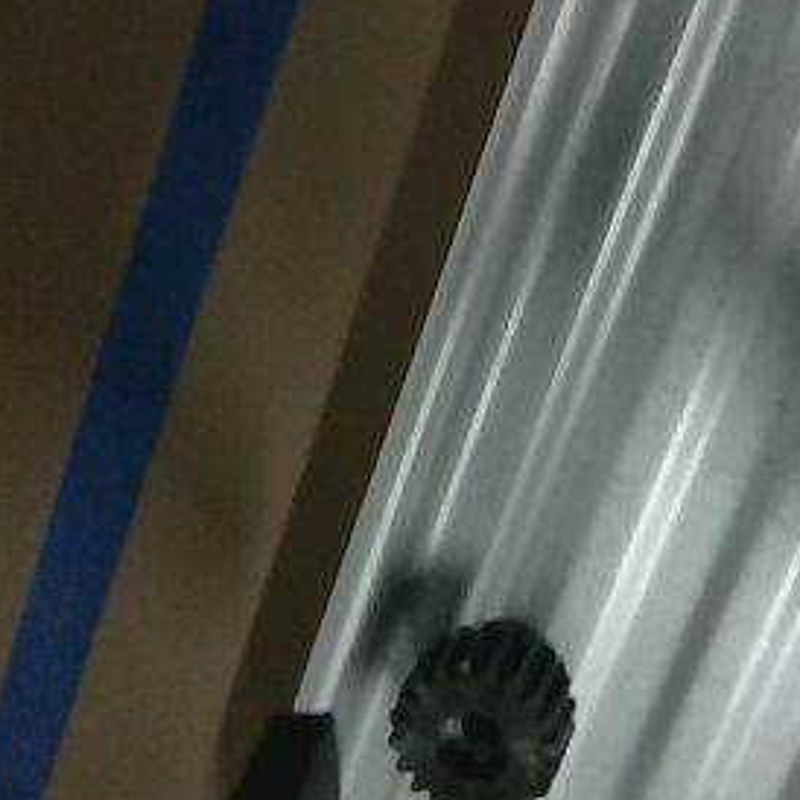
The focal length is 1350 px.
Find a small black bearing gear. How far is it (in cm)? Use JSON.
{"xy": [486, 705], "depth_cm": 16.0}
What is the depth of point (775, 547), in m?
0.166
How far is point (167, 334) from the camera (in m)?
0.164
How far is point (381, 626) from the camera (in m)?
0.172
